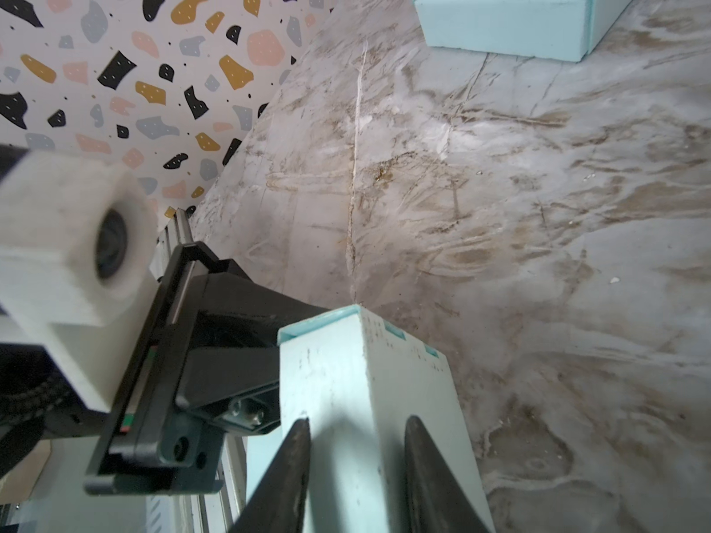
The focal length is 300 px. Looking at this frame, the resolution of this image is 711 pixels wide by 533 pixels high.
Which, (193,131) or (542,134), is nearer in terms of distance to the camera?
(542,134)

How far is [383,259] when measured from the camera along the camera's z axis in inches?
9.38

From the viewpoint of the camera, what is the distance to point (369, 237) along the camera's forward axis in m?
0.256

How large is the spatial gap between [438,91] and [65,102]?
1.737 feet

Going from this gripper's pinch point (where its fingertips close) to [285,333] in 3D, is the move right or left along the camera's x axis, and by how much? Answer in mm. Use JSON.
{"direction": "left", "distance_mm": 28}

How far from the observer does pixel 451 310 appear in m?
0.191

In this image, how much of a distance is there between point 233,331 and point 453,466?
10.5cm

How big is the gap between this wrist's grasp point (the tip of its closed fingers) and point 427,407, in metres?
0.036

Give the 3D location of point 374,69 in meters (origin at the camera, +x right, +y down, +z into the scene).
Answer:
(0.022, -0.210, 0.340)

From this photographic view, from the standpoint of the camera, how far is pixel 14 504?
0.541 m

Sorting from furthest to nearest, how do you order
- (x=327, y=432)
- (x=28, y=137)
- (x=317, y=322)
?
(x=28, y=137) > (x=317, y=322) > (x=327, y=432)

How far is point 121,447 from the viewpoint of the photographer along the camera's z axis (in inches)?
4.11

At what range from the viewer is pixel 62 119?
44.4 centimetres

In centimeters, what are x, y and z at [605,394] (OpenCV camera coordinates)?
(11.3, 5.4, 13.5)

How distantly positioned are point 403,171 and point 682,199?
17.0 cm

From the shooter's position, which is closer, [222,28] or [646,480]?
[646,480]

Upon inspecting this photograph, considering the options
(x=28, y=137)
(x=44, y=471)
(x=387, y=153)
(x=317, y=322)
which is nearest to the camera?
(x=317, y=322)

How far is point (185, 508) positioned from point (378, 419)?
0.287 meters

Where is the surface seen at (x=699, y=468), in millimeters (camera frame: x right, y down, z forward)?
(131, 72, 113)

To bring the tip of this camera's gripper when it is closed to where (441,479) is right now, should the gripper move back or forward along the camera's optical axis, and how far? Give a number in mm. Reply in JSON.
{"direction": "back", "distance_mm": 26}

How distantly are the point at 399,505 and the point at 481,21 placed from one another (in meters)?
0.291

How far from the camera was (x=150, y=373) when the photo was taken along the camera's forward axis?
117mm

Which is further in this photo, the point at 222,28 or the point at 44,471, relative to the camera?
the point at 44,471

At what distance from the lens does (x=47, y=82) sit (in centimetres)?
41.8

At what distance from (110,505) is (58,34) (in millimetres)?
564

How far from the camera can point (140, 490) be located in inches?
4.26

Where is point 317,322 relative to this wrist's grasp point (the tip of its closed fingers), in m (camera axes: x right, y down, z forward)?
(-0.014, -0.029, 0.021)
